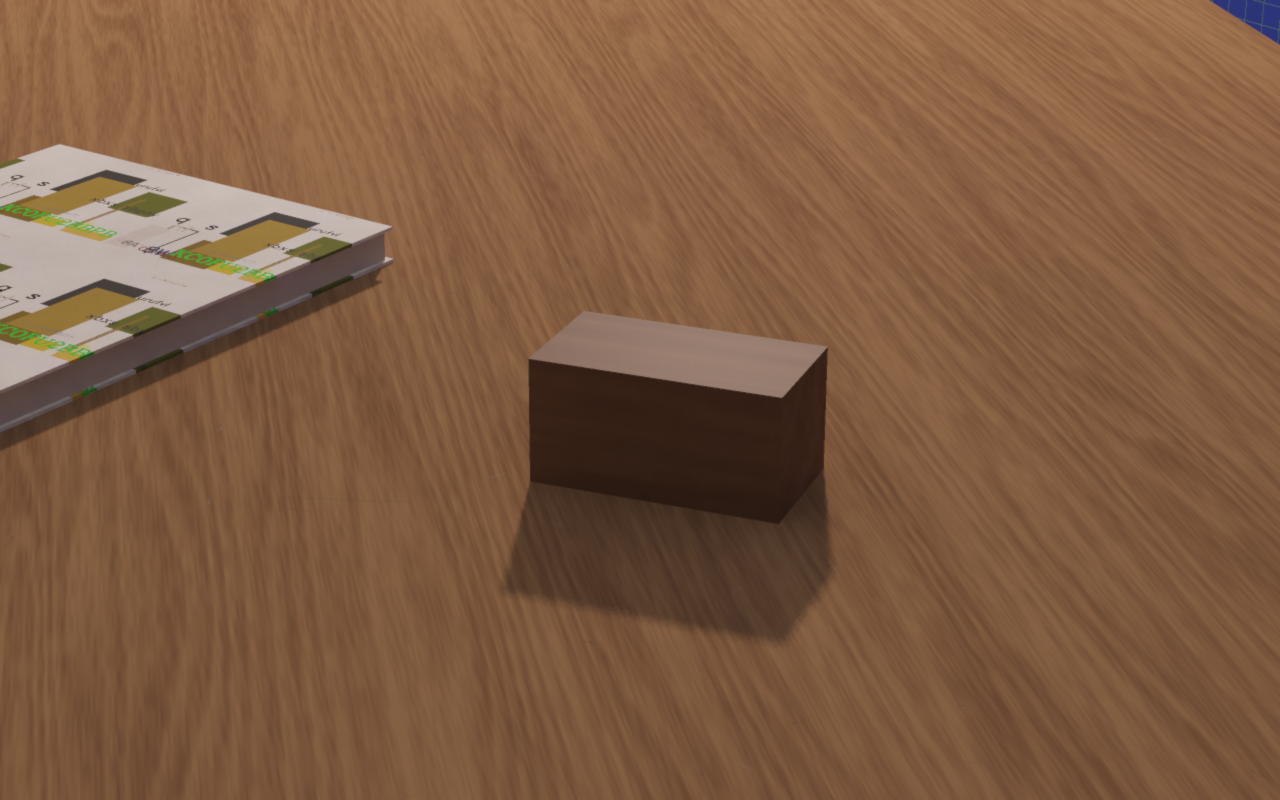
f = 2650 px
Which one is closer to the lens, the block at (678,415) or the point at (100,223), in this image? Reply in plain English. The nearer one is the block at (678,415).
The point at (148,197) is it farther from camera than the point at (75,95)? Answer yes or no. No.
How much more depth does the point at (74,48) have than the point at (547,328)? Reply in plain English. Roughly 0.270 meters.
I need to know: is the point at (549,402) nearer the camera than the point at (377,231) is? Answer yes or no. Yes.
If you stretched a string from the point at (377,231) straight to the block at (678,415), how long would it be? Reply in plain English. Roughly 0.190 meters in a straight line.
